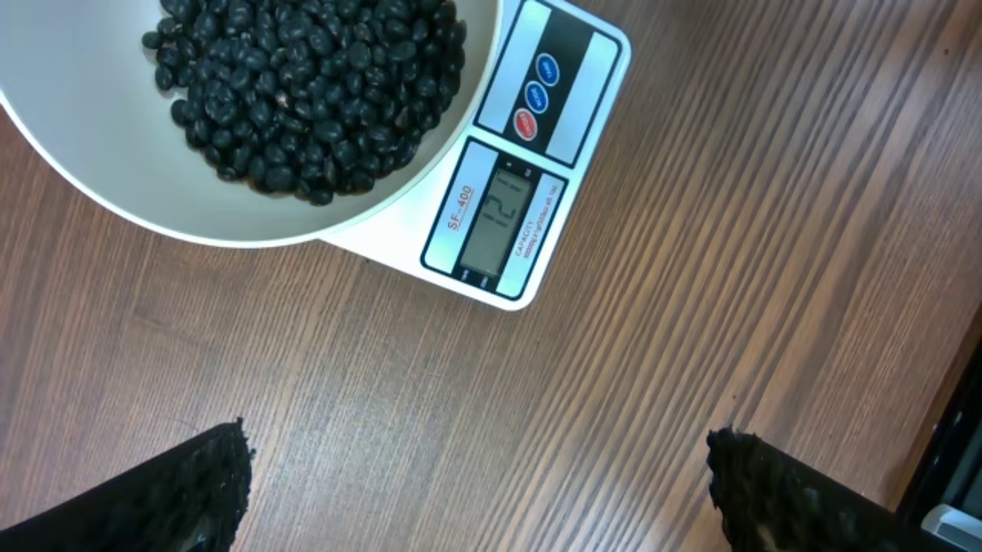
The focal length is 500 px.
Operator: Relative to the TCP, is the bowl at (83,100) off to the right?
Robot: no
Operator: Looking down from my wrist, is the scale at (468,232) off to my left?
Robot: yes
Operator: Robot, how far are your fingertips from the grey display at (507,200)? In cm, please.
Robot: 17.3 centimeters
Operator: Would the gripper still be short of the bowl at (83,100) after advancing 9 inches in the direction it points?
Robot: no
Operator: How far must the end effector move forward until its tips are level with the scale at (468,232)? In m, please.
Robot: 0.165 meters
